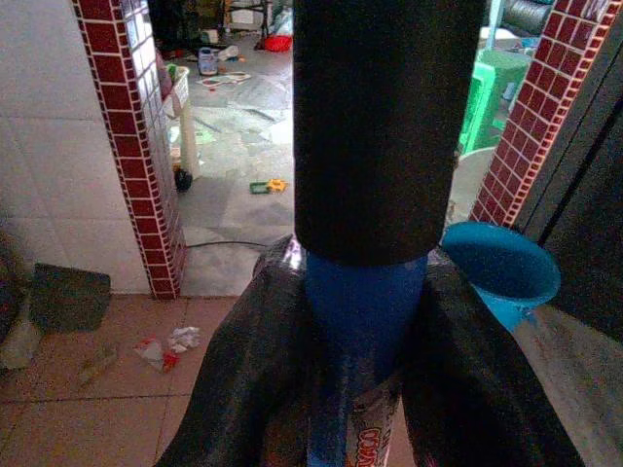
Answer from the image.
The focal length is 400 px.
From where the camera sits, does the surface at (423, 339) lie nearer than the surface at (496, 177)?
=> Yes.
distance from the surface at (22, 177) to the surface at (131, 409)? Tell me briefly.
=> approx 0.528 m
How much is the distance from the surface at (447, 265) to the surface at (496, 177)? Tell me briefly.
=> That's roughly 1.114 m.
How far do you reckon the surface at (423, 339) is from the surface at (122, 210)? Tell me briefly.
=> They're about 0.922 m apart.
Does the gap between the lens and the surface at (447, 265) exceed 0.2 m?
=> No.
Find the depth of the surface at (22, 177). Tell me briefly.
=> I'd estimate 0.821 m.
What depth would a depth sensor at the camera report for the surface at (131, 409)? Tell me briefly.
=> 0.819 m from the camera.
